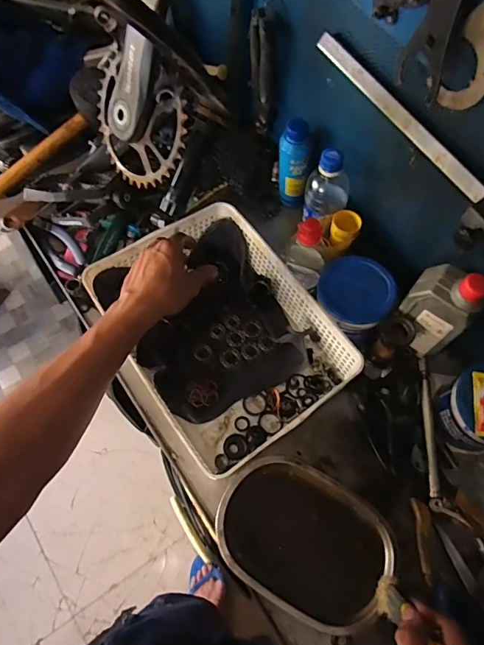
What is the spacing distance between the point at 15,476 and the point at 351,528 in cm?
39.6

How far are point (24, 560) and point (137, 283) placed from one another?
120.7 centimetres

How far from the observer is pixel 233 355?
2.076ft

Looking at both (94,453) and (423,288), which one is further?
(94,453)

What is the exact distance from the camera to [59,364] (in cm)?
42.3

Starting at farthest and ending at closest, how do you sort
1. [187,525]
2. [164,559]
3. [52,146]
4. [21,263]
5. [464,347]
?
1. [21,263]
2. [164,559]
3. [187,525]
4. [52,146]
5. [464,347]

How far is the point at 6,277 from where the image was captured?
5.403 feet

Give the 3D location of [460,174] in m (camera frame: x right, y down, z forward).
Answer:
(0.230, -0.155, 0.463)

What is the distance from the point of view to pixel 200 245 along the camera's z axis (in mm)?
699

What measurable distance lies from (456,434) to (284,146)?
468mm

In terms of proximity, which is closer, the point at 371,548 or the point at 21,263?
the point at 371,548

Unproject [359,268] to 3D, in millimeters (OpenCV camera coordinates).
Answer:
(159, -72, 587)

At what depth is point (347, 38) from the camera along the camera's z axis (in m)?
0.526

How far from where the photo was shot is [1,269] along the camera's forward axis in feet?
5.485

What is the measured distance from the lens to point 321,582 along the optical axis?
541mm

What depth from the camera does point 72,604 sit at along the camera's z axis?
1.204 metres

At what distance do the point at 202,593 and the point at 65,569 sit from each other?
41.1 cm

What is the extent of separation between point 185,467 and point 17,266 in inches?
54.69

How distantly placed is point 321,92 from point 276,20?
0.115 meters

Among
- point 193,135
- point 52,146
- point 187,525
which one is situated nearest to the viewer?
point 193,135

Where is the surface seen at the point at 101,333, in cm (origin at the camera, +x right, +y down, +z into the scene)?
(-14.0, 1.1, 44.2)

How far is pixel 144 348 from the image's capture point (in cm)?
60.9

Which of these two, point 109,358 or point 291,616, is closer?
point 109,358
